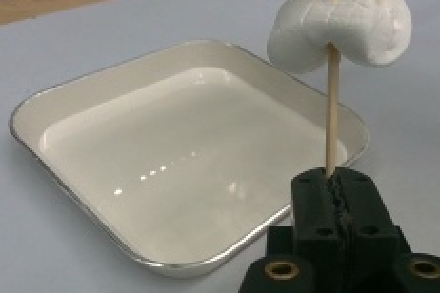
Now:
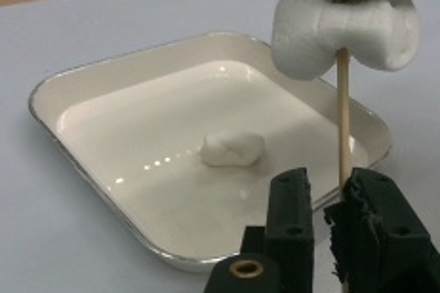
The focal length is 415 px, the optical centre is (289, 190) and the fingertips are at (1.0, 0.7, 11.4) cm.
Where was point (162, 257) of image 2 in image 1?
[148, 266]
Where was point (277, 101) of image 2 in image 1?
[257, 105]
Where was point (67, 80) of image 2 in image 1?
[47, 99]
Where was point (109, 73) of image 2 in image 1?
[89, 88]
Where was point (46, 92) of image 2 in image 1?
[27, 112]
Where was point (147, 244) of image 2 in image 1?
[131, 255]
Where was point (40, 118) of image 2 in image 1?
[21, 139]
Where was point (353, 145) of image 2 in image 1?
[338, 145]
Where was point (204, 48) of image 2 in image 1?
[182, 57]
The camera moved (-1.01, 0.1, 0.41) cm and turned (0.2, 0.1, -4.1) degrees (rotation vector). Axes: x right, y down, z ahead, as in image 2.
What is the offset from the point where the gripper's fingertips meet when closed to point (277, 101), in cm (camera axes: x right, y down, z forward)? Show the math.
Match in image 1: (257, 105)
Lens distortion: small
Without the rotation = (257, 105) rotated by (-0.2, -0.1, 4.1) degrees = (262, 104)
Parallax in x = 262 - 277 = -15 px
Pixels from centre = 262 - 289 = -27 px
Depth = (focal length * move right - pixels from centre * move ahead) / parallax = (415 * (-1.01) - (-27) * 0.41) / (-15) = (-419.15 - (-11.07)) / (-15) = -408.08 / (-15) = 27.2 cm
Right of the camera = (x - centre x) * depth / focal length = (277 - 289) * 27.2 / 415 = -0.8 cm
Down from the camera = (y - centre y) * depth / focal length = (101 - 190) * 27.2 / 415 = -5.8 cm
Offset = (right, down, depth) - fingertips = (-0.8, -5.8, 27.2) - (1.0, 0.7, 11.4) = (-1.8, -6.5, 15.8) cm
Between the fingers? no
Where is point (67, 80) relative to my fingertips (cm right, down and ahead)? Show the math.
Match in image 1: (47, 99)
Lens distortion: small
Without the rotation = (47, 99) rotated by (-0.2, -0.1, 4.1) degrees = (53, 83)
Parallax in x = 53 - 67 = -14 px
Pixels from centre = 53 - 289 = -236 px
Depth = (focal length * move right - pixels from centre * move ahead) / parallax = (415 * (-1.01) - (-236) * 0.41) / (-14) = (-419.15 - (-96.76)) / (-14) = -322.39 / (-14) = 23.0 cm
Right of the camera = (x - centre x) * depth / focal length = (67 - 289) * 23.0 / 415 = -12.3 cm
Down from the camera = (y - centre y) * depth / focal length = (80 - 190) * 23.0 / 415 = -6.1 cm
Offset = (right, down, depth) - fingertips = (-12.3, -6.1, 23.0) - (1.0, 0.7, 11.4) = (-13.3, -6.8, 11.6) cm
Between the fingers? no
